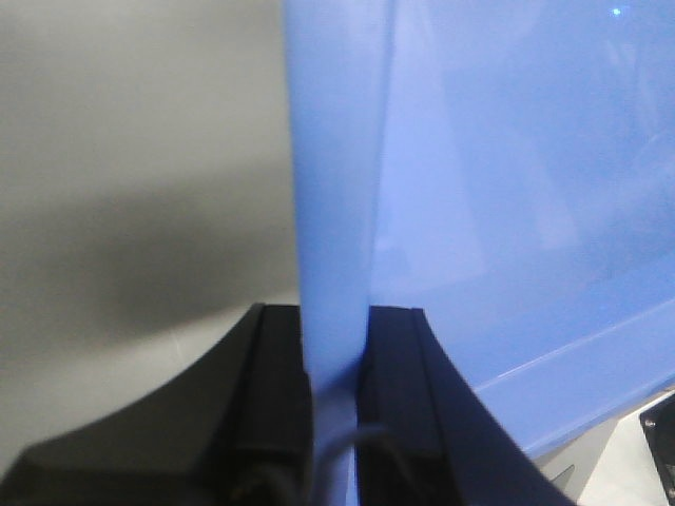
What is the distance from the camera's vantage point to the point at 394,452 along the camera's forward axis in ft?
0.23

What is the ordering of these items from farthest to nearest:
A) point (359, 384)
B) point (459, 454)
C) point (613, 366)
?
1. point (613, 366)
2. point (359, 384)
3. point (459, 454)

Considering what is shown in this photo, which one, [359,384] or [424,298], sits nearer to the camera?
[359,384]

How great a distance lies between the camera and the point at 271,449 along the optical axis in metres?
0.07

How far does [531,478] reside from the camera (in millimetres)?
63

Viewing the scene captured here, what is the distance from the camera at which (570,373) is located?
21.8 centimetres

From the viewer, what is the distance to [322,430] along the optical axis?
93 mm

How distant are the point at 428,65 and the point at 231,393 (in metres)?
0.21

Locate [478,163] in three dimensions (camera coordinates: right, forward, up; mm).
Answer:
(71, 243, 31)

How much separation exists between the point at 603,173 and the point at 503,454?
0.22 m

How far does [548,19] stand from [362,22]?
222 millimetres

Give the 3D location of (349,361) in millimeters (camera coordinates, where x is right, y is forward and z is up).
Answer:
(4, 92, -23)

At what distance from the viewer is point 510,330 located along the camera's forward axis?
0.765 ft

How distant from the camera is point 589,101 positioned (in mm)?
246

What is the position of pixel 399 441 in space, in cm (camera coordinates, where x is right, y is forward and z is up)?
(1.0, 7.0, -2.8)

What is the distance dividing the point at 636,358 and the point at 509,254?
6.5 centimetres

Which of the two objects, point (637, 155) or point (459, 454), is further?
point (637, 155)

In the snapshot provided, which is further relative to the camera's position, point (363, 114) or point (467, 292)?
point (467, 292)

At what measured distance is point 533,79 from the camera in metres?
0.25

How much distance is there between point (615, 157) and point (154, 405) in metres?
0.25

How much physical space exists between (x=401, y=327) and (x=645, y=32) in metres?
0.24

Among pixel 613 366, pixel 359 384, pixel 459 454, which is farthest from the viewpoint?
pixel 613 366

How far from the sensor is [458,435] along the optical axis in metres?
0.07
